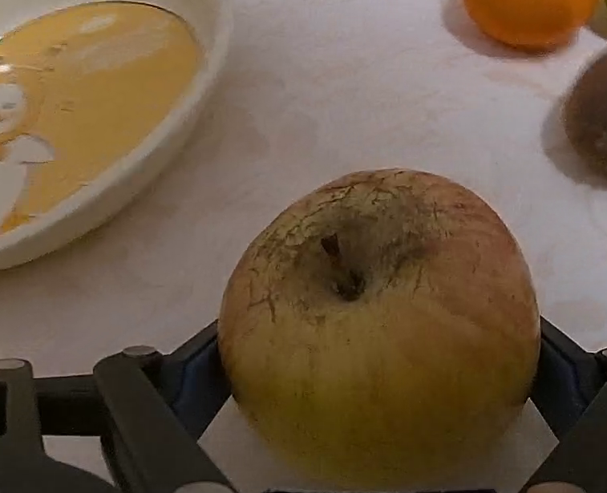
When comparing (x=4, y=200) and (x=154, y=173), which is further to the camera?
(x=4, y=200)

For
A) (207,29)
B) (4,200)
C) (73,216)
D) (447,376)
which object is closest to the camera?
(447,376)

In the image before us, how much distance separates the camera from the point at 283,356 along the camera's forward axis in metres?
0.108

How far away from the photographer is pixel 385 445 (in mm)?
103

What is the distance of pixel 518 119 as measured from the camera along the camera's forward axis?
21.1cm

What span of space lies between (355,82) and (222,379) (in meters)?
0.150

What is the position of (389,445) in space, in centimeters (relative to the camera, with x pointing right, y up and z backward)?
(1.5, -3.6, -10.3)

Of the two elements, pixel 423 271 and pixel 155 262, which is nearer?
pixel 423 271

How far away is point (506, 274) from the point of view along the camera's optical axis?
10.9 cm

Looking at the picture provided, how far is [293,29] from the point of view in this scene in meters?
0.260

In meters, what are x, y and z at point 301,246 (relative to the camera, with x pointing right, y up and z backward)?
(0.000, 0.000, -0.121)

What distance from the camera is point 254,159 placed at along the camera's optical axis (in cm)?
22.0

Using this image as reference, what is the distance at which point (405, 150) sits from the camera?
0.212 m

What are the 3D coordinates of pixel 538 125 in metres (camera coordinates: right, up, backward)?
(0.087, 0.045, -0.209)

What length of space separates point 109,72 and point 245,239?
0.118m

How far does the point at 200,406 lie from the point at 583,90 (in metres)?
0.156

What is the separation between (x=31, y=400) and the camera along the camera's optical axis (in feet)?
0.280

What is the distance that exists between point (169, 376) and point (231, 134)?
0.137 m

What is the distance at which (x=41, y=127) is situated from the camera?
24.3 cm

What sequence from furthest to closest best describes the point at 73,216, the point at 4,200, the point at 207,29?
the point at 207,29
the point at 4,200
the point at 73,216

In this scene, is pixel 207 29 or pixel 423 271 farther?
pixel 207 29

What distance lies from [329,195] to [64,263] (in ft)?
0.399

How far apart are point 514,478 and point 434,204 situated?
8.0 cm
